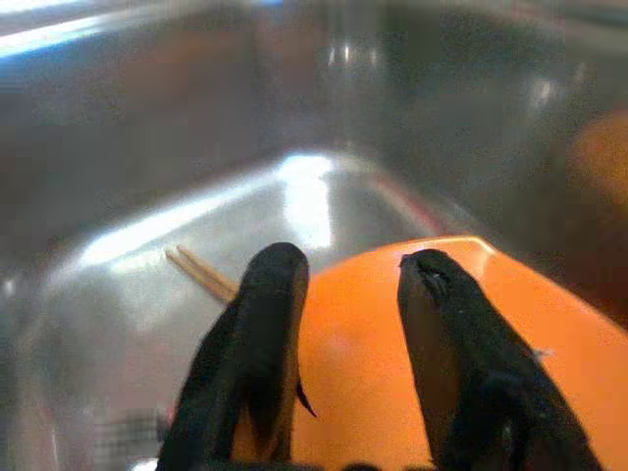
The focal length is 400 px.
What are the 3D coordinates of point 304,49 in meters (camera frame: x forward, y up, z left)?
(0.287, 0.136, 0.009)

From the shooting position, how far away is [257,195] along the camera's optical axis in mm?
340

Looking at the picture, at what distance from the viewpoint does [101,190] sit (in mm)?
275

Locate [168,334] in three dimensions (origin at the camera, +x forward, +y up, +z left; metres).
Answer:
(0.267, -0.066, 0.100)

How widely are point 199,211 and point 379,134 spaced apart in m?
0.160

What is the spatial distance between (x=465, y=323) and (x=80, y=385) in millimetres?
253

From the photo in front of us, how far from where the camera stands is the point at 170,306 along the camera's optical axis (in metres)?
0.280

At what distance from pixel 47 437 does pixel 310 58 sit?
0.289 meters

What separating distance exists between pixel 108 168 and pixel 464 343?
27.2 centimetres

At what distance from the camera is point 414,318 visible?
8.9 centimetres

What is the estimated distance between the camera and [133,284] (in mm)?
288

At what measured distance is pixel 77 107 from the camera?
0.797 ft

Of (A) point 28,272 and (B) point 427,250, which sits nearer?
(B) point 427,250

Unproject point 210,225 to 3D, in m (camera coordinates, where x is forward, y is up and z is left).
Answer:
(0.325, 0.009, 0.088)

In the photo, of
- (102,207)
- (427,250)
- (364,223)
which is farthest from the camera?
(364,223)

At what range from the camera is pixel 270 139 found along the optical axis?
32.6 centimetres

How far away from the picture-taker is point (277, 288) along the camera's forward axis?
7.7 centimetres

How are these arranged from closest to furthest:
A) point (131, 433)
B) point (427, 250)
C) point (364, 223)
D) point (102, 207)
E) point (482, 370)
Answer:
point (482, 370)
point (427, 250)
point (131, 433)
point (102, 207)
point (364, 223)

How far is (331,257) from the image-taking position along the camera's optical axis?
310mm

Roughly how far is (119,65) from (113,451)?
22.8 centimetres

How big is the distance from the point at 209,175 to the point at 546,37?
0.239 metres

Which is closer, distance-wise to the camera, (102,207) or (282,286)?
(282,286)

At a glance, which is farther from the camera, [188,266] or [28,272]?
[188,266]
